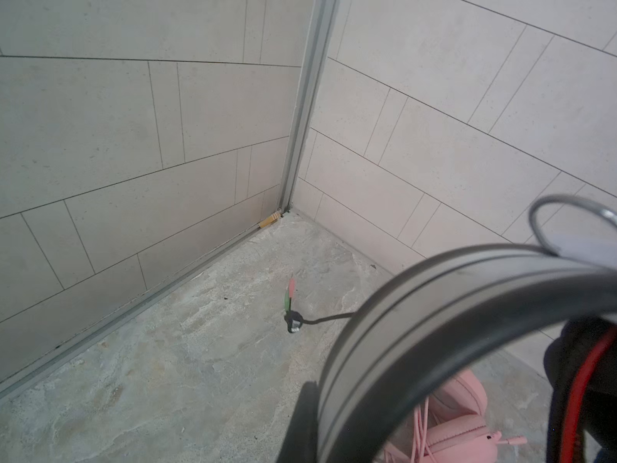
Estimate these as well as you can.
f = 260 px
(1) How much distance separates the camera from point (61, 341)? Give it in cm. Round it. Digits only.
Solution: 39
(2) closer one? point (344, 205) / point (223, 411)
Solution: point (223, 411)
(3) How far does point (487, 200) lie from the point of view of this shot? Give it in cm. Round it. Digits only.
Solution: 47
